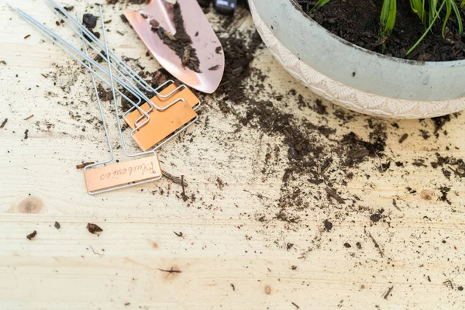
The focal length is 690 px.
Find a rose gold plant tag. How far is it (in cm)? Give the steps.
Pixel: (122, 173)
Edges: (85, 181), (159, 165)
Size in pixels = sqrt((159 - 85)**2 + (181 - 165)**2) = 76 px
Physical size ~ 8.8 cm
Depth = focal length * physical size / size in pixels = 690 * 8.8 / 76 = 79.9 cm
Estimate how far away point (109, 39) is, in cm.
91.2
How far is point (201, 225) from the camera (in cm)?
80.0
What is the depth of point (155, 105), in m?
0.852
